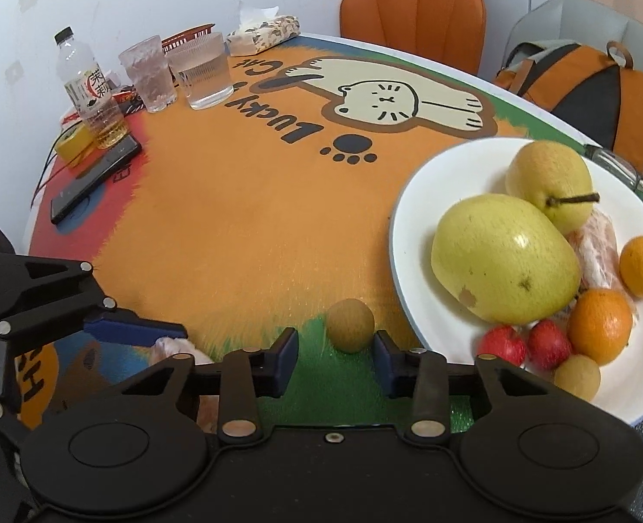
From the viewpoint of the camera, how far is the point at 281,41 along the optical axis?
561 mm

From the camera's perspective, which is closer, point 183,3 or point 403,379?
point 403,379

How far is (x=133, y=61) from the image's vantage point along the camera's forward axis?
366 millimetres

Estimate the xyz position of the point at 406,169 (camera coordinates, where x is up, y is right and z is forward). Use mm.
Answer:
(76, 70, 251)

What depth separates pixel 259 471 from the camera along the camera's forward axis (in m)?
0.046

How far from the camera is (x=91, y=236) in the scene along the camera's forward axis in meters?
0.281

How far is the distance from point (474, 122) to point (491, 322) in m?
0.237

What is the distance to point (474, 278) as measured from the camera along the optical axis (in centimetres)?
13.1

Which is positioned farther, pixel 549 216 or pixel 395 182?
pixel 395 182

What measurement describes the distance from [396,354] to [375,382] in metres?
0.061

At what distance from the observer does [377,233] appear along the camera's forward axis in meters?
0.217

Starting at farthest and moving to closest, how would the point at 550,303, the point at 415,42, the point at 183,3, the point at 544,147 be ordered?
the point at 415,42 → the point at 183,3 → the point at 544,147 → the point at 550,303

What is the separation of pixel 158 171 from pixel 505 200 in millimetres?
344

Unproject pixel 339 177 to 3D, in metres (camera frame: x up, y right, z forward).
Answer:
(0.069, 0.014, 0.258)

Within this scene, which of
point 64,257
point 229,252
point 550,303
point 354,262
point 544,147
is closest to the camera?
point 550,303

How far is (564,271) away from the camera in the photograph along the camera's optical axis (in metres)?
0.115

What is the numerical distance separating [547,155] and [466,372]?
0.135 metres

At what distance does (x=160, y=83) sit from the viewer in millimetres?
419

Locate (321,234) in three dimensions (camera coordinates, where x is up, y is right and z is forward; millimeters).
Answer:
(19, 0, 224)

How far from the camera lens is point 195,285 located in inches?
8.53

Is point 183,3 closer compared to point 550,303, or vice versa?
point 550,303

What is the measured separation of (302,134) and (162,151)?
0.610ft

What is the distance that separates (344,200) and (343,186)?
1.7 cm
